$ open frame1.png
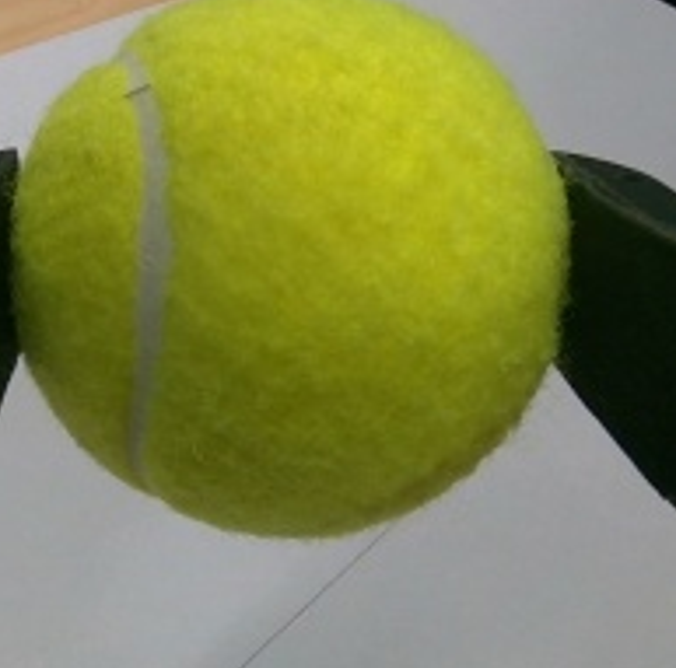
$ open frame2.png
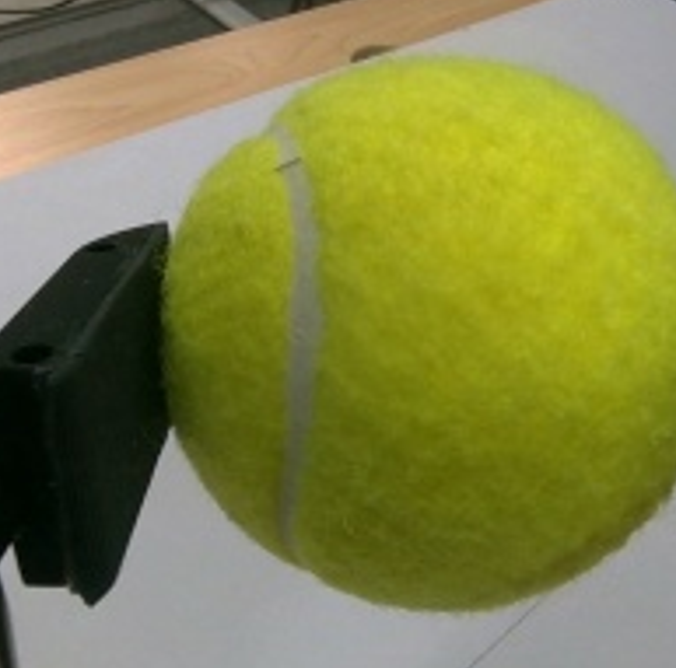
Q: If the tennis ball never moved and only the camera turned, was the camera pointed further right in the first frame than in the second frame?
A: yes
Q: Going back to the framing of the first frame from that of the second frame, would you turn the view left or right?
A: right
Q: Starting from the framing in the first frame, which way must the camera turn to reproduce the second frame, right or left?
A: left
